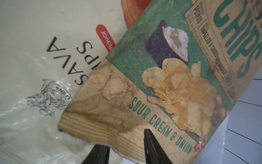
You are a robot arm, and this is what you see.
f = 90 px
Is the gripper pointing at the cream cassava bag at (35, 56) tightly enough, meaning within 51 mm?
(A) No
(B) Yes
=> A
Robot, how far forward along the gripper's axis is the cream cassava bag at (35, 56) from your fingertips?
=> 7 mm
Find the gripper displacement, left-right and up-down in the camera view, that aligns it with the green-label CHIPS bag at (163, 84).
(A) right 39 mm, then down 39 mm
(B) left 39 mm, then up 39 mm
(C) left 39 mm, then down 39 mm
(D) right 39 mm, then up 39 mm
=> D
